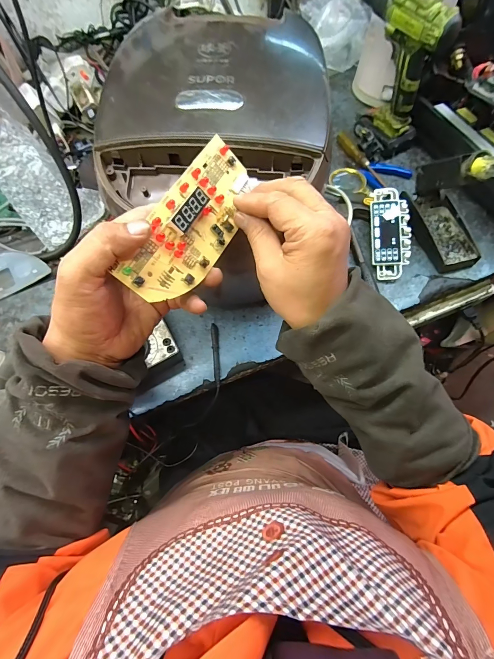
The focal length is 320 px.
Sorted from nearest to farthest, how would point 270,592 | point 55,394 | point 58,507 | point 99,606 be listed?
point 270,592 < point 99,606 < point 55,394 < point 58,507

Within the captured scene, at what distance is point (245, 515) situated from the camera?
9.98 inches

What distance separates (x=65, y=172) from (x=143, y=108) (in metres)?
0.148

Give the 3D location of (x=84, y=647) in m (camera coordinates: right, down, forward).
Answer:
(-0.095, 0.186, 0.180)

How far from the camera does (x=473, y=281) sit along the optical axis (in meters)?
0.522

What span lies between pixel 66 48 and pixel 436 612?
3.446 ft

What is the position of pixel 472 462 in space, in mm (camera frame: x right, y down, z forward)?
(205, 121, 279)

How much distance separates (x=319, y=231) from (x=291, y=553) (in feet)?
0.712

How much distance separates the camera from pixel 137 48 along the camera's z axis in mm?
388

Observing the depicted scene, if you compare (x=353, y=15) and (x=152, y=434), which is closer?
(x=152, y=434)

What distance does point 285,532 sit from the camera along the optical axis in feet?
0.731

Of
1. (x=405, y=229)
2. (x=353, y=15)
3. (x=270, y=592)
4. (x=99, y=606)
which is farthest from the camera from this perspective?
(x=353, y=15)

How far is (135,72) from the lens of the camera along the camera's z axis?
15.63 inches

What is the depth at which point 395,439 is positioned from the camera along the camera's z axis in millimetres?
276

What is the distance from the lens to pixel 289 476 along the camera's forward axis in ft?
1.224

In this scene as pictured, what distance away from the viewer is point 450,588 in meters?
0.201

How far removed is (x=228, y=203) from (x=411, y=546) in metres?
0.329

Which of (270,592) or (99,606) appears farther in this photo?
(99,606)

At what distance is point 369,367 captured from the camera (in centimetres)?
26.3

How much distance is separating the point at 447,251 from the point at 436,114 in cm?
27.7

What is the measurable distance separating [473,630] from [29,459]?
32.9 cm

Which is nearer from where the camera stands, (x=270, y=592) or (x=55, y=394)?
(x=270, y=592)

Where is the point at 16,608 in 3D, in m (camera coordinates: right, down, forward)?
(-0.167, 0.203, 0.225)
